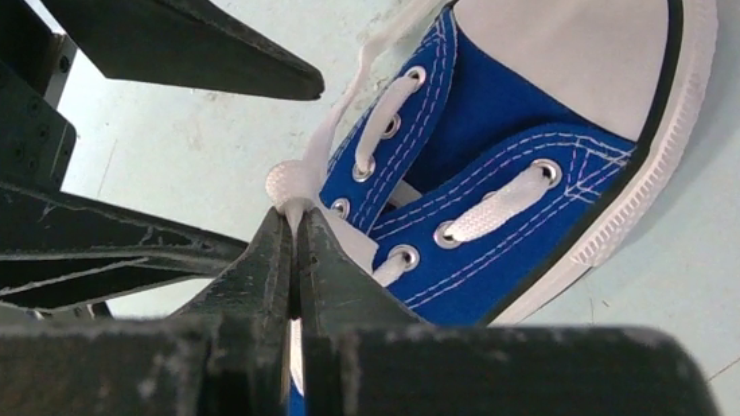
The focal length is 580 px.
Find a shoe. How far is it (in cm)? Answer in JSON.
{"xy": [503, 162], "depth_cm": 17.1}
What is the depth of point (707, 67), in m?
0.16
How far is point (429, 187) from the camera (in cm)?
18.0
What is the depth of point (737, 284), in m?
0.17
